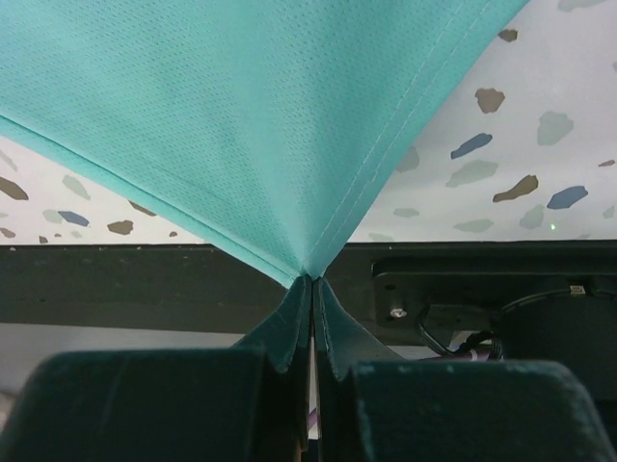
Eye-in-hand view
The distance between the lens and the surface at (56, 115) is 14.5 centimeters.
Seen from the camera, the surface at (571, 402) lies at a depth of 3.1 centimeters.
Looking through the camera, the surface at (400, 171) is about 15.8 centimeters away.
Measured from the camera, the surface at (173, 154) is 15.0 centimeters away.
The vector from the surface at (173, 154) to the surface at (56, 115) has a length of 4.6 centimeters.
The direct distance between the surface at (101, 70) and the surface at (166, 308) works out to 19.2 centimeters.
